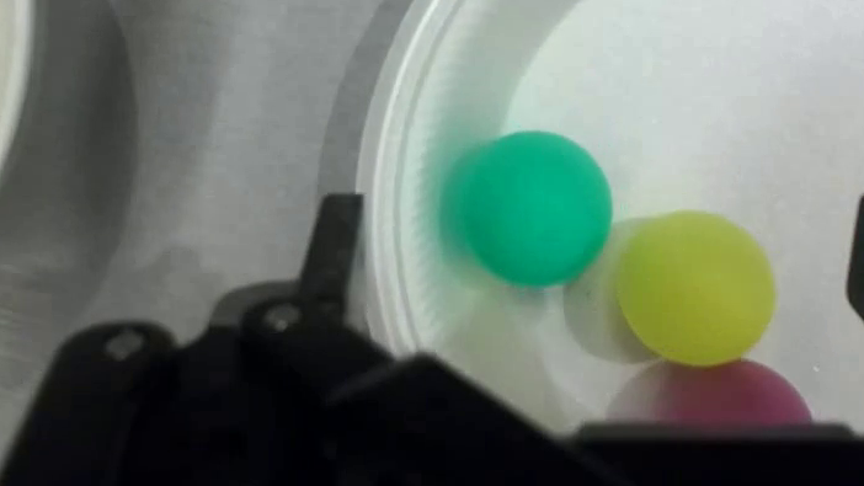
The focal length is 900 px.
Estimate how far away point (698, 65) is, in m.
0.260
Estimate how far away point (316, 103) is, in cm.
25.6
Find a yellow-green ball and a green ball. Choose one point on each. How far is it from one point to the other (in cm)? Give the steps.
Yellow-green ball: at (697, 282), depth ≈ 23.4 cm
Green ball: at (527, 202), depth ≈ 23.2 cm
Offset in the image plane ≈ 4.9 cm
Depth offset = 23.4 - 23.2 = 0.2 cm
Total distance = sqrt(offset in the image plane^2 + depth offset^2) = sqrt(4.9^2 + 0.2^2) = 4.9 cm
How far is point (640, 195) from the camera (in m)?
0.261
